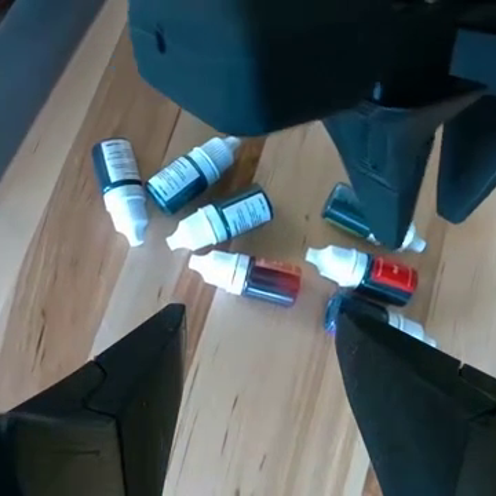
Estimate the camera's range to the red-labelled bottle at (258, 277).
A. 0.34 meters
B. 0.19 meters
B.
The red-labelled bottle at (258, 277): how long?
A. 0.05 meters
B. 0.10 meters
A.
